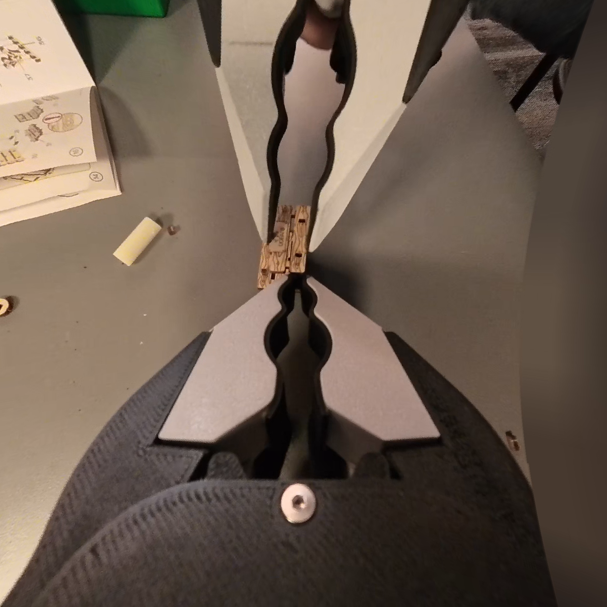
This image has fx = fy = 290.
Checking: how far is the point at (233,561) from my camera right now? 43 mm.
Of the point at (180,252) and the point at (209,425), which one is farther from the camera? The point at (180,252).
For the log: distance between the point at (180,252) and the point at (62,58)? 148 mm.
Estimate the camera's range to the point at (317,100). 199 mm.
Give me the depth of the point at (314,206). 120 mm.
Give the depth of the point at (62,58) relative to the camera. 180 mm.
